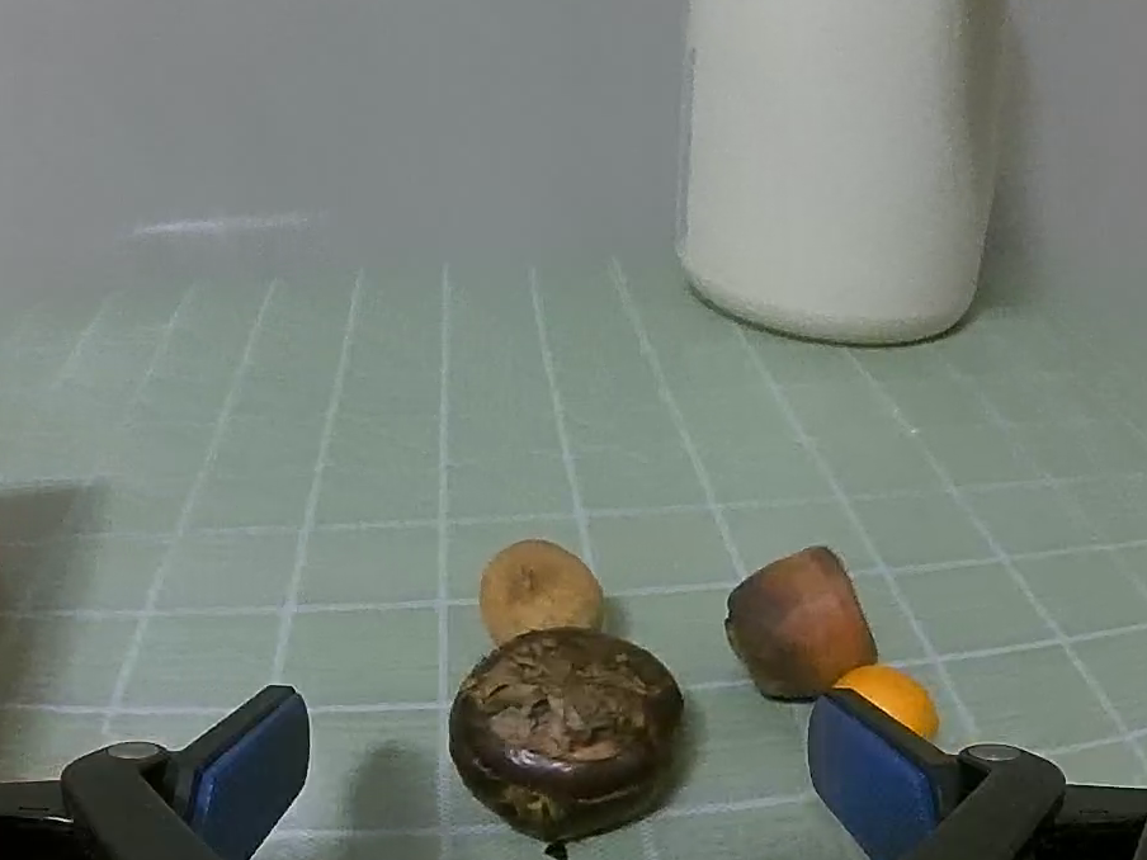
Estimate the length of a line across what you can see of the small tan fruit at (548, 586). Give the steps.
Actual size: about 2.4 cm
Endpoints: (480, 598), (596, 579)
Size in the image = sqrt((596 - 480)^2 + (598 - 579)^2) = 118 px
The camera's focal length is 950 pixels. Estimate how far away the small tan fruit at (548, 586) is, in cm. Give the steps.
Distance = focal length * actual size / size in the image = 950 * 2.4 / 118 = 19.3 cm
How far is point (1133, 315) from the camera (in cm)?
39.0
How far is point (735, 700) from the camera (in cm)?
19.5
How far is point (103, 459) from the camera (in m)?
0.280
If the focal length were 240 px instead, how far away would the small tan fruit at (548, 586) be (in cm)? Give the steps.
Distance = focal length * actual size / size in the image = 240 * 2.4 / 118 = 4.9 cm
